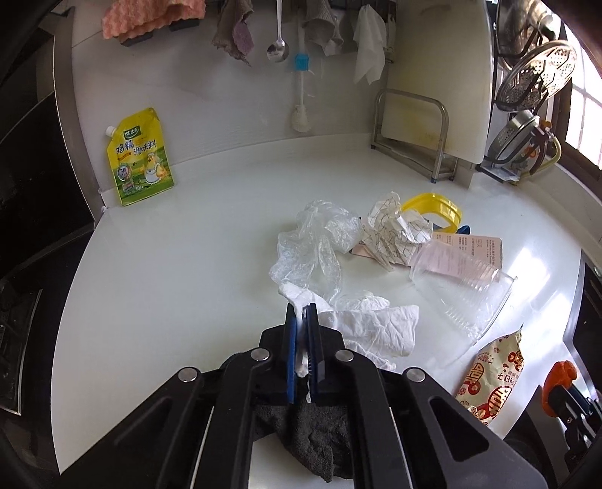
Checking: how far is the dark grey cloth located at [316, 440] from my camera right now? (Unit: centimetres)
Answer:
Maybe 10.2 cm.
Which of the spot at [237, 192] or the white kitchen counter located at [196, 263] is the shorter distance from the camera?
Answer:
I'd say the white kitchen counter located at [196, 263].
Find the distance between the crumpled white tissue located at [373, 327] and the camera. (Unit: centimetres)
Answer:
Estimated at 11.7 cm.
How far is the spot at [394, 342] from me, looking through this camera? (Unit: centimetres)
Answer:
11.5 cm from the camera.
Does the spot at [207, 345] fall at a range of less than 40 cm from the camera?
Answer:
Yes
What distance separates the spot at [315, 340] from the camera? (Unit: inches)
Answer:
It's roughly 3.4 in from the lens.
